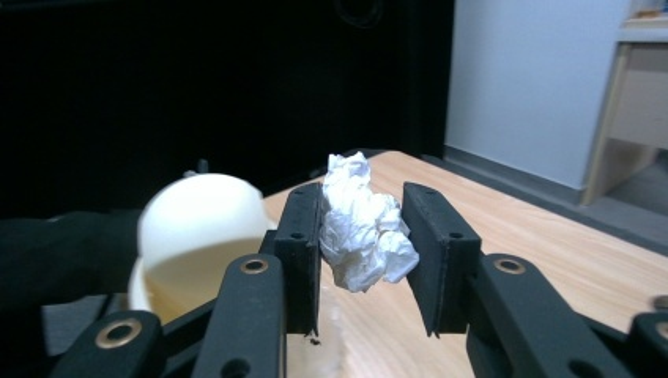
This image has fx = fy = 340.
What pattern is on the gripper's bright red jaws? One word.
Black
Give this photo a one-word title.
Grasping
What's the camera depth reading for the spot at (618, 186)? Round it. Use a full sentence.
From the viewpoint of this photo, the spot at (618, 186) is 154 centimeters away.
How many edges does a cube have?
Twelve edges
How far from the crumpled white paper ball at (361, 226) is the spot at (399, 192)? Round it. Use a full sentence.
The direct distance between the spot at (399, 192) and the crumpled white paper ball at (361, 226) works out to 55 centimeters.
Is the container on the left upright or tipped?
It is tilted, with its open end facing the camera.
